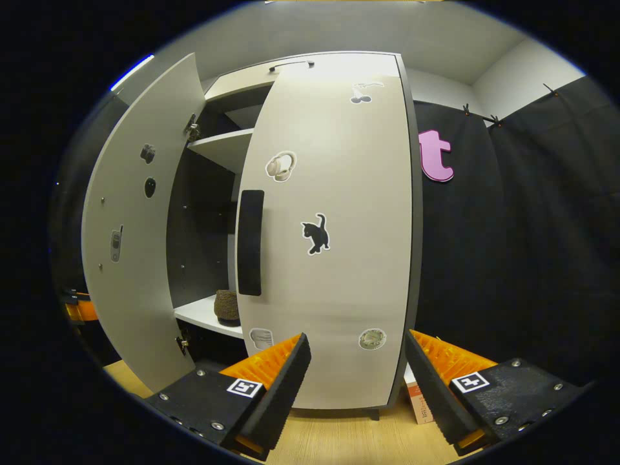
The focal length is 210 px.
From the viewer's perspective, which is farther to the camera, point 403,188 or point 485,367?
point 403,188

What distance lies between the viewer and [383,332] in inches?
10.34

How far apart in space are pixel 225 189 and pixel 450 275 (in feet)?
3.01

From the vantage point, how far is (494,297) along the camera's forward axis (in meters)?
0.58

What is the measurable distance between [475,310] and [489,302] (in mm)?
83

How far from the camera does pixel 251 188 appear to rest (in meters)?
0.29

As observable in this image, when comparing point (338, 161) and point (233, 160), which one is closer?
point (338, 161)

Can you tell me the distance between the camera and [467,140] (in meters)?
0.73

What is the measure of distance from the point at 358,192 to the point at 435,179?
0.64 meters

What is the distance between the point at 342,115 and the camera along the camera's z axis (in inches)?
11.68

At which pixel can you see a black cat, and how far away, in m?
[316,234], 0.280 m

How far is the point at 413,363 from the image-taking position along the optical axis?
0.331 ft

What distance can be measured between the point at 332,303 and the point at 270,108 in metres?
0.38

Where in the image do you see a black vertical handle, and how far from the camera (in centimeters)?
[250, 242], 25.0 centimeters

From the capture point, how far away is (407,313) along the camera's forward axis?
0.26 meters

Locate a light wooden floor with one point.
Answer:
(338, 439)

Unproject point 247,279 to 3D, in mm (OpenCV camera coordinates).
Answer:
(-79, 65, 243)

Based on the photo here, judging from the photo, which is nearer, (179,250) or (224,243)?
(179,250)

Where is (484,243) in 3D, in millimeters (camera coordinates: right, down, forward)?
(714, 50, 636)

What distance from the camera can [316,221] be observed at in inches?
11.07

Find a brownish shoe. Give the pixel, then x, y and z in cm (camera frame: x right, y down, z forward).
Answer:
[227,305], at (-19.0, 17.6, 40.4)
